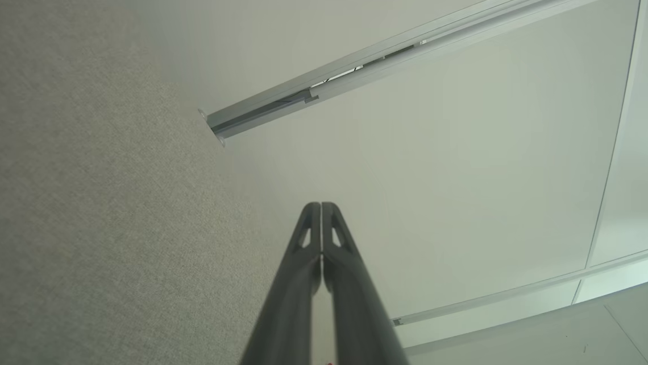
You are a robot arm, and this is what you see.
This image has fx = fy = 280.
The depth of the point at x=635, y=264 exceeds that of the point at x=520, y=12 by 428 millimetres.
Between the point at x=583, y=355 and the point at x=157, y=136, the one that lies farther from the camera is the point at x=583, y=355.
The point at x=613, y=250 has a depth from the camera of 961 millimetres.
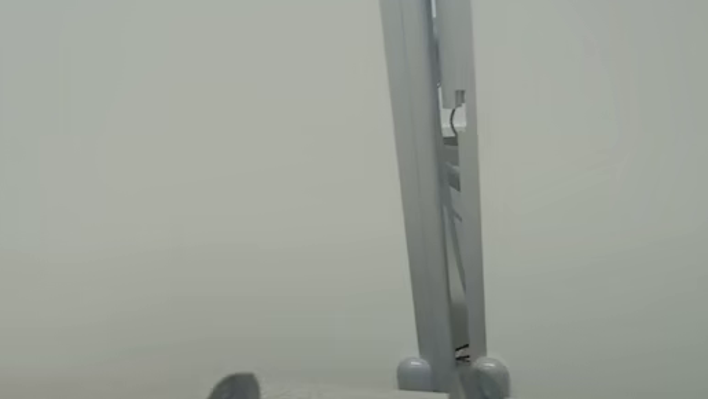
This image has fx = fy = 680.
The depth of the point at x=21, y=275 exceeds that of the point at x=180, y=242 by 116 millimetres.
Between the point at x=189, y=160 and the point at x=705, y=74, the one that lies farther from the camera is the point at x=189, y=160.
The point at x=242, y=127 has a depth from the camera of 703 millimetres.
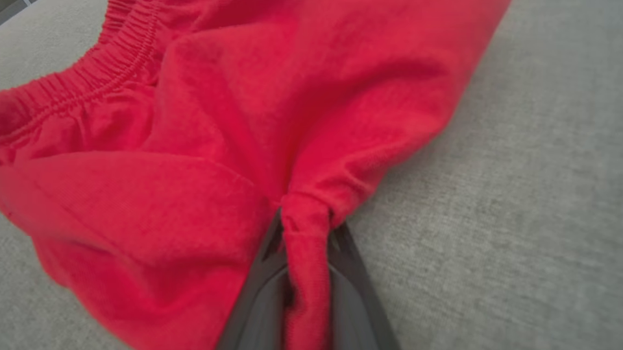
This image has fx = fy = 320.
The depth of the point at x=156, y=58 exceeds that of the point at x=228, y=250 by 49 millimetres.
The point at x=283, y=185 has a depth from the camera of 95 millimetres.
